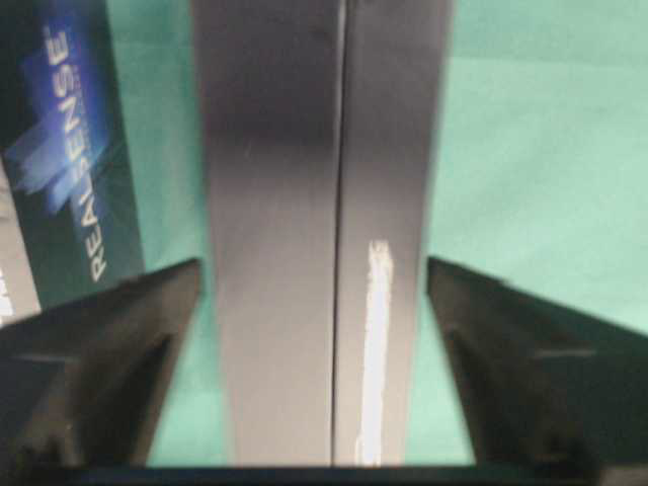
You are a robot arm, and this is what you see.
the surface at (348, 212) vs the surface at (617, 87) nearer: the surface at (348, 212)
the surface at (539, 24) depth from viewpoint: 22cm
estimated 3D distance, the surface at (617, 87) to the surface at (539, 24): 4cm
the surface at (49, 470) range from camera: 9cm
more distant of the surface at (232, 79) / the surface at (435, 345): the surface at (435, 345)
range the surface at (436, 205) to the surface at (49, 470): 20cm
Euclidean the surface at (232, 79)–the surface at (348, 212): 4cm
